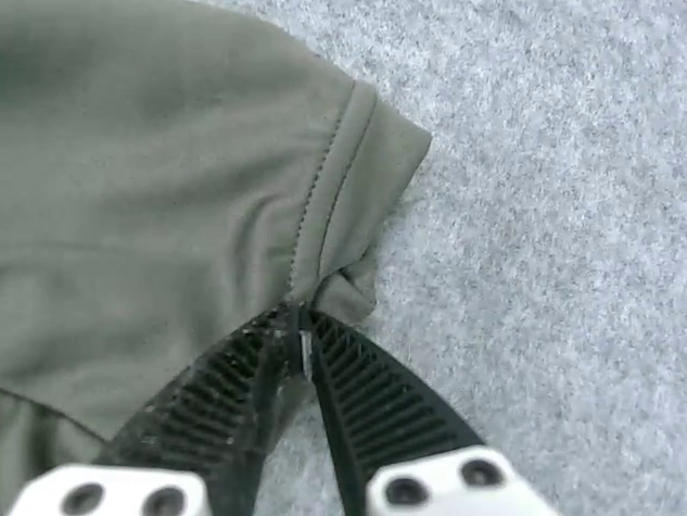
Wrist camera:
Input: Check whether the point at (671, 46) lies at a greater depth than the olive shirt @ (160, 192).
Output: Yes.
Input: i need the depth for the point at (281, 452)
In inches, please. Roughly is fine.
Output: 6 inches.
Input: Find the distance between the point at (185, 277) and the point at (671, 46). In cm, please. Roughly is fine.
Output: 22 centimetres.
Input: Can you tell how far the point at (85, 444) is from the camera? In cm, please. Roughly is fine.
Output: 13 centimetres.
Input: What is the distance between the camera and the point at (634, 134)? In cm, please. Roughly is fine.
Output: 20 centimetres.
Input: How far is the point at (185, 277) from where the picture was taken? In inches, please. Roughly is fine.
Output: 5 inches.
